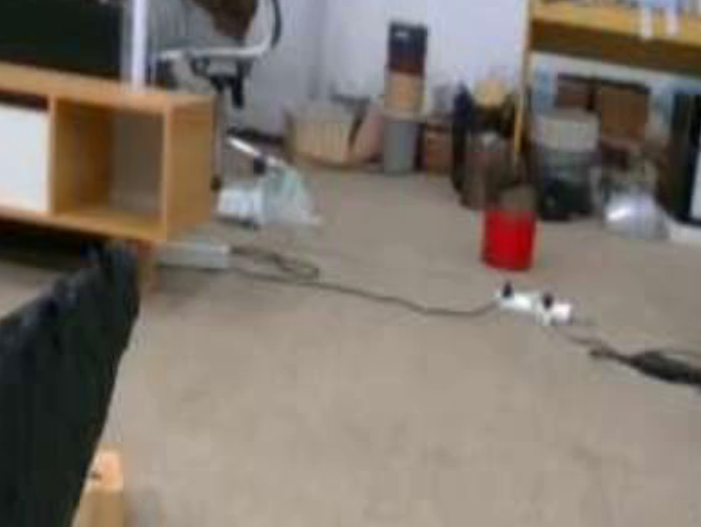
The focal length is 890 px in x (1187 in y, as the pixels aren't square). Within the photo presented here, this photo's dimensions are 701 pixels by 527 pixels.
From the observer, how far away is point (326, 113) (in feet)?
13.483

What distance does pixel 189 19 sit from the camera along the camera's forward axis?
3470 mm

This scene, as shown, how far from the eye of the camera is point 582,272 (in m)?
2.884

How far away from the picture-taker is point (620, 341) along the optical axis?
7.573 ft

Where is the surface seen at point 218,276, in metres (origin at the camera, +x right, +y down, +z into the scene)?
(-0.351, 0.022, 2.432)

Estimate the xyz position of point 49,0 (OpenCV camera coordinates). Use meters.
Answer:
(-0.744, -0.496, 2.276)

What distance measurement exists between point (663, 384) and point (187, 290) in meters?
1.209

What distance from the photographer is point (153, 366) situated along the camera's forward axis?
182.8 cm

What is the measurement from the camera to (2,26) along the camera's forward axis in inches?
90.50

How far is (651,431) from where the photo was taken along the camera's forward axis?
1802 mm

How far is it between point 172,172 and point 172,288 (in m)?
0.307

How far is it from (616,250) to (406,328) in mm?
1346

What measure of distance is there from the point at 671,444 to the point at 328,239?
1.420 meters

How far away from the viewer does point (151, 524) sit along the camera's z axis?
131.2 centimetres

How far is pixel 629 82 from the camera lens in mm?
4175

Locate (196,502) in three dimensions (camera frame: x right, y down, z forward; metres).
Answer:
(-0.233, 0.275, 1.375)
